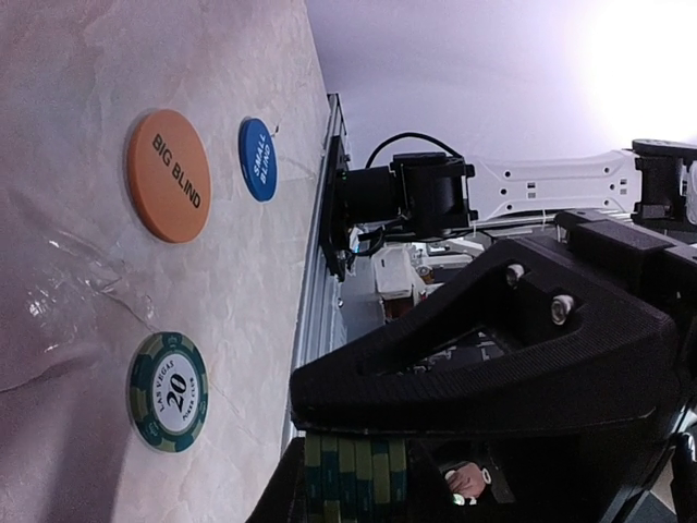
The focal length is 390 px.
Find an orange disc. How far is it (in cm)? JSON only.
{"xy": [168, 163], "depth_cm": 12.0}
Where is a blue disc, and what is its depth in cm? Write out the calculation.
Position in the image: (257, 153)
Edge pixels: (251, 119), (265, 201)
Size in the image = √((265 − 251)² + (201 − 119)²) = 83 px
True size ≈ 4.7 cm
Distance = focal length × true size ÷ size in the image = 390 × 4.7 ÷ 83 = 22.1 cm
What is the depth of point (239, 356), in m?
0.169
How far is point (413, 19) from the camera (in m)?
0.455
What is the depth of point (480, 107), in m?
0.564
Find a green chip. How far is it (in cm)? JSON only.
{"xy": [168, 386], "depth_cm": 10.9}
